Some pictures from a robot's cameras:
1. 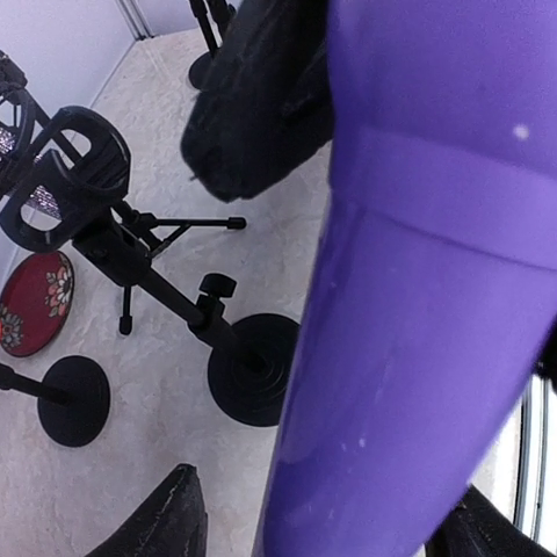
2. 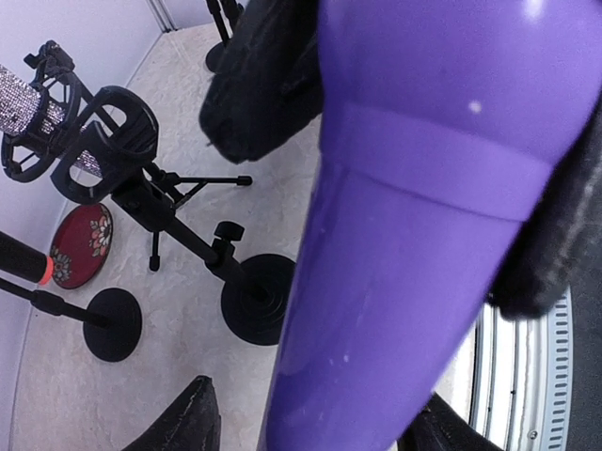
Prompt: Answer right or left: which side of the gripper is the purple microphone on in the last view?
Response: Right

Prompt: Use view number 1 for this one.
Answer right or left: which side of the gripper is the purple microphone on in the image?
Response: Right

